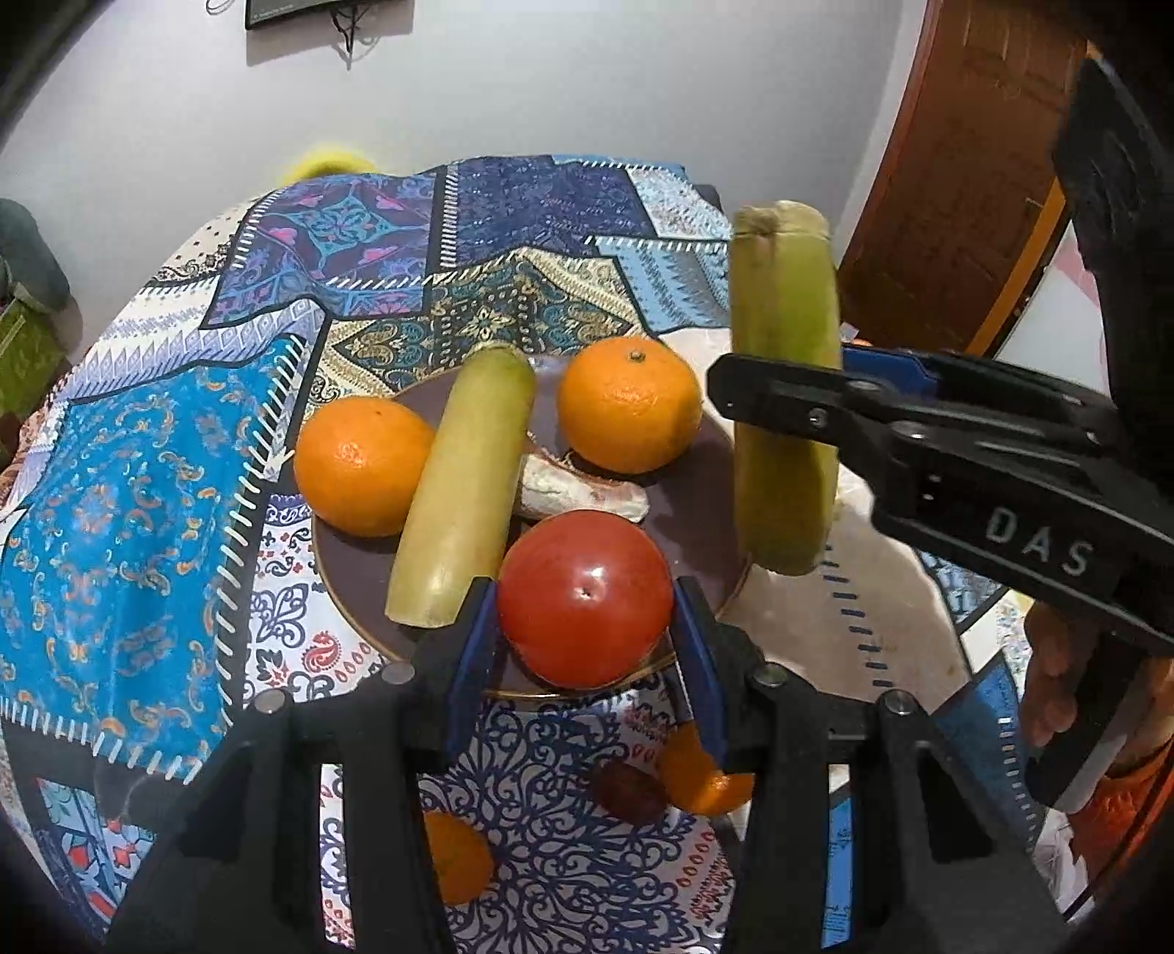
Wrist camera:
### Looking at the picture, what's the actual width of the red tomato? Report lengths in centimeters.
4.3 cm.

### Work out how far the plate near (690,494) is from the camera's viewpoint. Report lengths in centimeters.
20.4 cm.

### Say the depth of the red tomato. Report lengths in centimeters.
9.9 cm.

